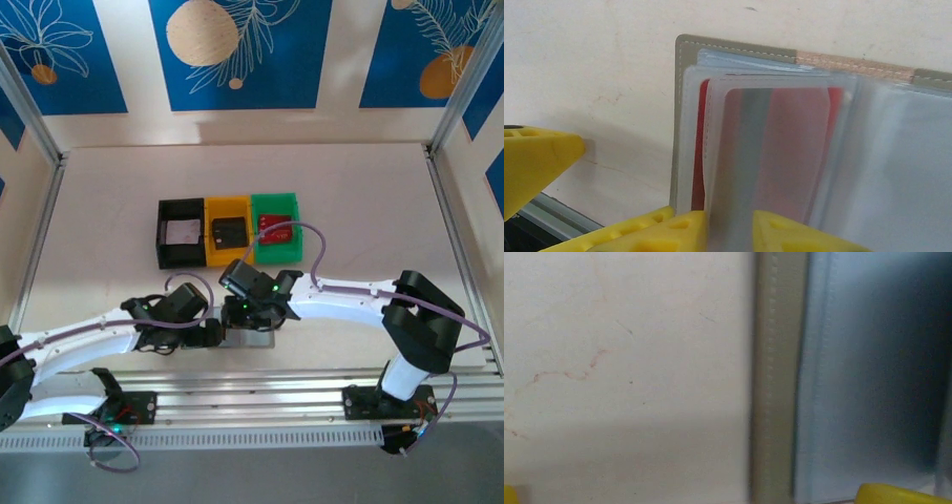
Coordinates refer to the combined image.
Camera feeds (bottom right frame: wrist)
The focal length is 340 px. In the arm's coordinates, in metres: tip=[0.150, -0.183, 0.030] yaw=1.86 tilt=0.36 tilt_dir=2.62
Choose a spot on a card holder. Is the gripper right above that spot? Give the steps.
Card holder: pixel (778, 368)
Going straight down, the gripper lands at: (670, 469)
Gap right in the image ≈ 0.035 m
Gap up in the image ≈ 0.033 m
Image right, in the arm's axes = (cos(yaw), sin(yaw)) = (cos(1.86), sin(1.86)) = (-0.285, 0.958)
Image up, in the arm's axes = (-sin(yaw), cos(yaw)) = (-0.958, -0.285)
Move = gap right * image right + gap up * image up = 0.035 * (-0.285, 0.958) + 0.033 * (-0.958, -0.285) = (-0.042, 0.024) m
Target = tip + move = (0.150, -0.183) + (-0.042, 0.024) = (0.108, -0.159) m
Distance to move = sqrt((-0.042)^2 + 0.024^2) = 0.048 m
Lined up (within 0.02 m)? 0.048 >= 0.02, so no
